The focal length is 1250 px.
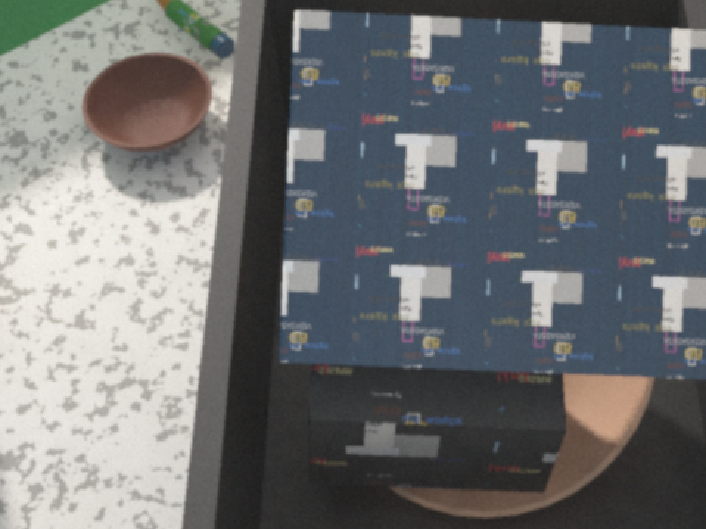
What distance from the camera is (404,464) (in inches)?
23.70

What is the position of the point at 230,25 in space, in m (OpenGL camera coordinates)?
(-0.085, 0.166, -0.871)

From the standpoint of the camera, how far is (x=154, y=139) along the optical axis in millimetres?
808

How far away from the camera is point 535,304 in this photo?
0.54 m

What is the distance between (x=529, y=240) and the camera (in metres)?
0.54

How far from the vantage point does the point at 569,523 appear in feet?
2.07

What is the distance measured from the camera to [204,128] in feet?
2.67

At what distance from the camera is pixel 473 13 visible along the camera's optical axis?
0.72 metres

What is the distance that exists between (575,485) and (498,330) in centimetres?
11.8

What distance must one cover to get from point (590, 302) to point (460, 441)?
0.09 meters

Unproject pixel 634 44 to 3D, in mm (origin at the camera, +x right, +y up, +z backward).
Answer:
(124, 97, -547)

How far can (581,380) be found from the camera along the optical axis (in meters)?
0.66

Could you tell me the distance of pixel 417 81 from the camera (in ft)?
1.79

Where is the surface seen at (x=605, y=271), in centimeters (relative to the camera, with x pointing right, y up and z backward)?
(11.0, -0.3, -54.2)
